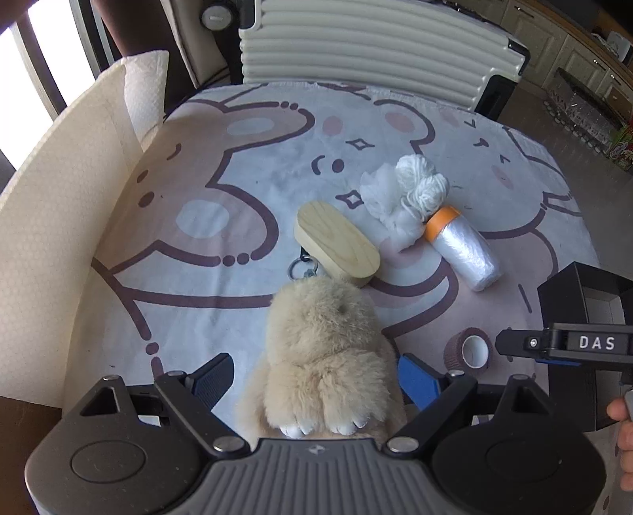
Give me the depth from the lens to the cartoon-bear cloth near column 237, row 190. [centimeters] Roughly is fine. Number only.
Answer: 31
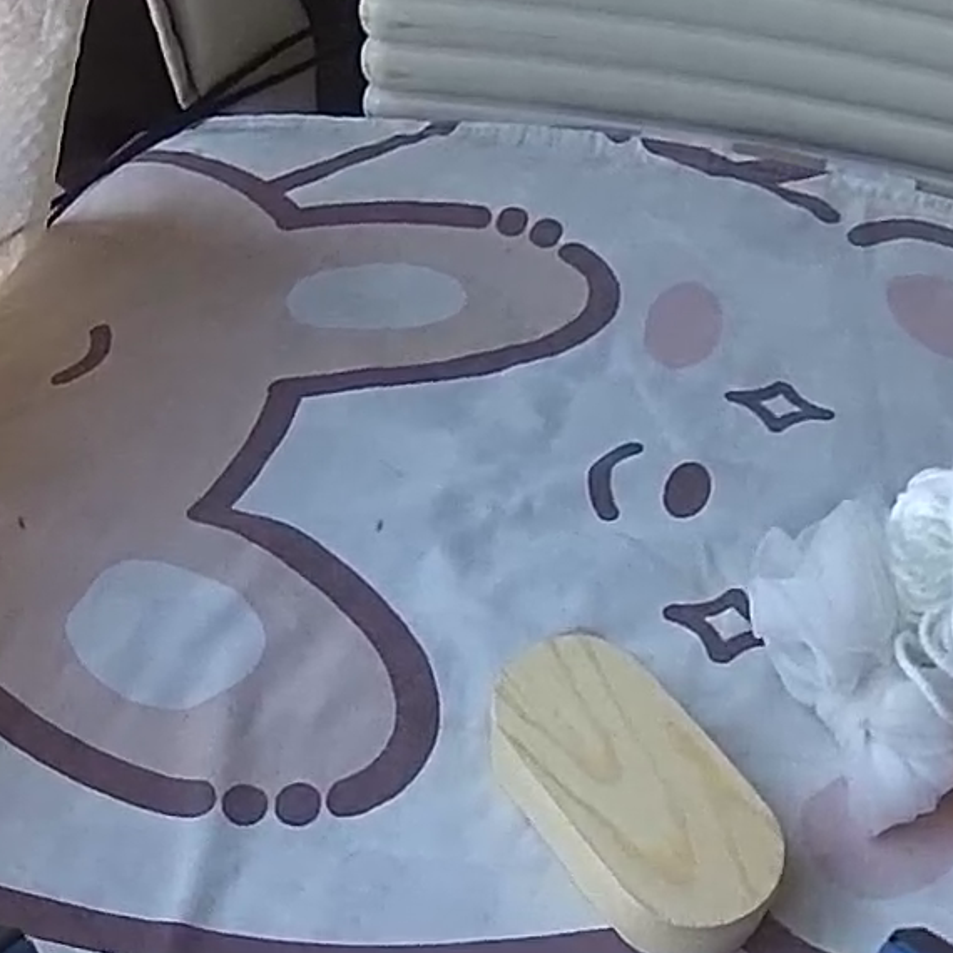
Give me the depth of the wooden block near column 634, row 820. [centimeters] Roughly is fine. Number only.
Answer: 30
